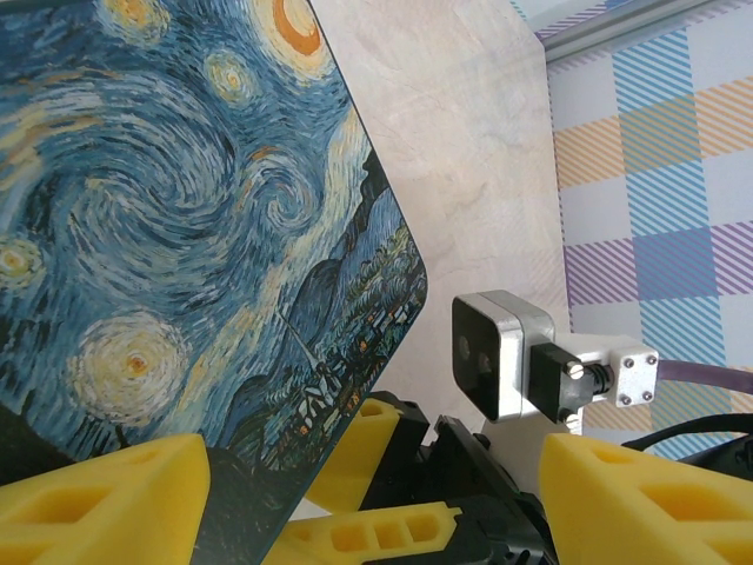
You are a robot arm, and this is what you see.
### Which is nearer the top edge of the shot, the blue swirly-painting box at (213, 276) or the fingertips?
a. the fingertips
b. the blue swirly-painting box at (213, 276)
b. the blue swirly-painting box at (213, 276)

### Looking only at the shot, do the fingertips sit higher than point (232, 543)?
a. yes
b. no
a. yes

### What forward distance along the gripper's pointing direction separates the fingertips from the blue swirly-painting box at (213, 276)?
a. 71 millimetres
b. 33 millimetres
b. 33 millimetres

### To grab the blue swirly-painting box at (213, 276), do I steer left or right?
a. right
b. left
b. left

